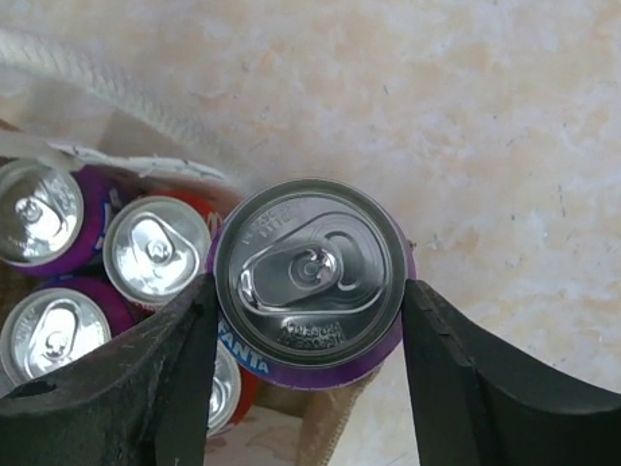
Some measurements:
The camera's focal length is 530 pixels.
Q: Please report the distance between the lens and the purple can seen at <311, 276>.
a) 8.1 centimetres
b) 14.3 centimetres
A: b
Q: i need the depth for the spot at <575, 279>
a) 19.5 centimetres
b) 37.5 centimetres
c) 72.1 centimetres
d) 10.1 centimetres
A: b
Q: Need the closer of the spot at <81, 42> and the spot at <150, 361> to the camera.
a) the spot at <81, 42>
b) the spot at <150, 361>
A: b
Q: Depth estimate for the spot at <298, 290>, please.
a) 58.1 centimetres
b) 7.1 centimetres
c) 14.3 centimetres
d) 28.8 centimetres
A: c
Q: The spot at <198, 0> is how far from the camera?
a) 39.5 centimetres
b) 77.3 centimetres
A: a
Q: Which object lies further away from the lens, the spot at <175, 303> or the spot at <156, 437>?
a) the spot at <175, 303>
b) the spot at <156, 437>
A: a
